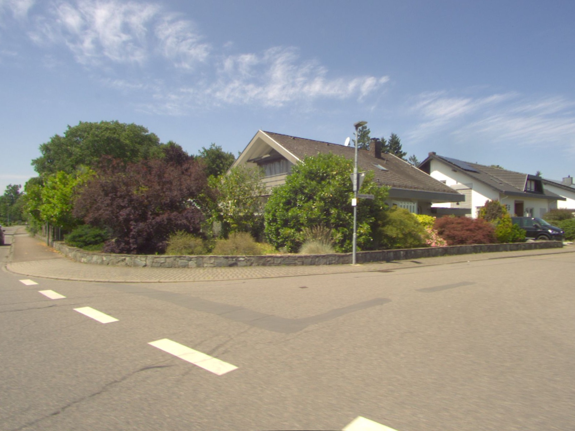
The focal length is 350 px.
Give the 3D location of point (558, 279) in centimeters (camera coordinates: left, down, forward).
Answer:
(-756, 171, 952)

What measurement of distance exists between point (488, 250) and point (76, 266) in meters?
18.3

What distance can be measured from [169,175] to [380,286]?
1341cm

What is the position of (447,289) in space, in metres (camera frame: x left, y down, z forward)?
(-3.66, 1.62, 7.87)

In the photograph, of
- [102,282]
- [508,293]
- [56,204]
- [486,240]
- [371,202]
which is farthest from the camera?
[56,204]

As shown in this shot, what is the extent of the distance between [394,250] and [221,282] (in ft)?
28.5

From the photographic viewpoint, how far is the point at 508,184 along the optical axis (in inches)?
1390

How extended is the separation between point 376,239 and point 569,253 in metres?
11.9

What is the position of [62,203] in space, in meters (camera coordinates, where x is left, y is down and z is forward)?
(12.14, -0.61, 19.60)

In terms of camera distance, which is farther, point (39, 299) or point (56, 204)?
point (56, 204)

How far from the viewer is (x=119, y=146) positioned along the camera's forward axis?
81.0 meters

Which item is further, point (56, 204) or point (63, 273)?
point (56, 204)

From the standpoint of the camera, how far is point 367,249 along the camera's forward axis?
51.1ft

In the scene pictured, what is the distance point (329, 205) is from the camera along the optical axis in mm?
15277

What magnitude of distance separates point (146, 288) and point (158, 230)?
6748 mm

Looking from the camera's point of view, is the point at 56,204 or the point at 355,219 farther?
the point at 56,204

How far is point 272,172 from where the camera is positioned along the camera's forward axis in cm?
2537

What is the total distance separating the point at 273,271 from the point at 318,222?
14.3ft

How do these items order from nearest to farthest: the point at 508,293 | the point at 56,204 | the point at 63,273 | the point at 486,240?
the point at 508,293, the point at 63,273, the point at 486,240, the point at 56,204

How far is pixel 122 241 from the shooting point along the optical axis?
48.6ft

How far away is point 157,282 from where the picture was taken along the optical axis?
1009cm

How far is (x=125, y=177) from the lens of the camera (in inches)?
629

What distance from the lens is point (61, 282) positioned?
32.6 feet
